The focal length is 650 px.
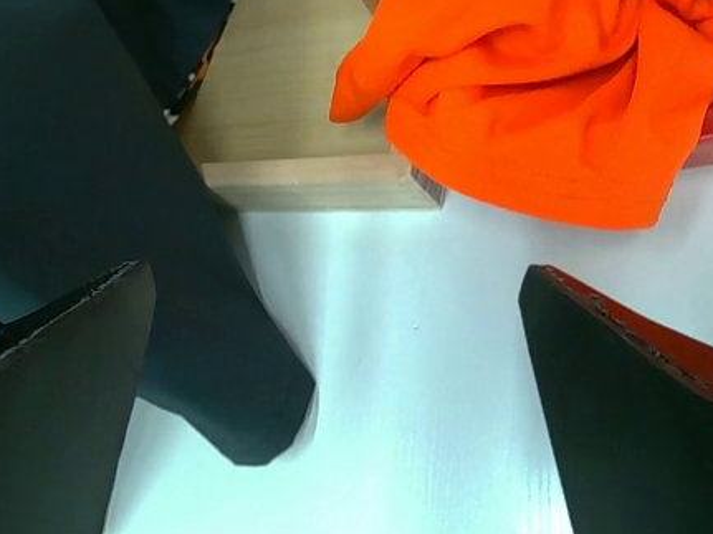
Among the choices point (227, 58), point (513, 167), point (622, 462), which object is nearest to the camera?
point (622, 462)

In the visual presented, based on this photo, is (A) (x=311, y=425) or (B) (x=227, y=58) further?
(B) (x=227, y=58)

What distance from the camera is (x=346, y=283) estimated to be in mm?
391

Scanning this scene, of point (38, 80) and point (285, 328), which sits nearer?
point (38, 80)

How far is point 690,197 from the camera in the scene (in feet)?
1.06

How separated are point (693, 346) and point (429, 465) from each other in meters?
0.26

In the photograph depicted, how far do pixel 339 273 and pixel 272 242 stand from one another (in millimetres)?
57

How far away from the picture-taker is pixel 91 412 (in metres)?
0.12

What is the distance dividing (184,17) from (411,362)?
0.994ft

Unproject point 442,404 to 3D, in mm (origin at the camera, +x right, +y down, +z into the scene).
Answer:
(46, 71, 346)

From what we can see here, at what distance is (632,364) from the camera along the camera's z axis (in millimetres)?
100

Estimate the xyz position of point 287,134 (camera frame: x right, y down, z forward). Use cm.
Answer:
(-4.6, -9.1, 43.4)

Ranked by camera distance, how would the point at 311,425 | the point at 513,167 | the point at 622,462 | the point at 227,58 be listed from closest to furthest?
1. the point at 622,462
2. the point at 513,167
3. the point at 311,425
4. the point at 227,58

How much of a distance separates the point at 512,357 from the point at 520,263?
1.98 inches

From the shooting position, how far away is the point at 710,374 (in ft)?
0.29

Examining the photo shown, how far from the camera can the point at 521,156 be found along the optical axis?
28.0 centimetres

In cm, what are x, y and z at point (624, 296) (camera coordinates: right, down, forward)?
(13.2, 1.4, 32.4)

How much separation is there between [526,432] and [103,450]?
0.25m

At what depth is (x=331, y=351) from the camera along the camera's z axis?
1.256 ft

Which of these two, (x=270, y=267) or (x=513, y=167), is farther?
(x=270, y=267)

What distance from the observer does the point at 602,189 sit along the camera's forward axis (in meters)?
0.26

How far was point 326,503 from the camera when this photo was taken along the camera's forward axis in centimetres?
36.0

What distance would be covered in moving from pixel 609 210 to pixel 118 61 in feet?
0.89
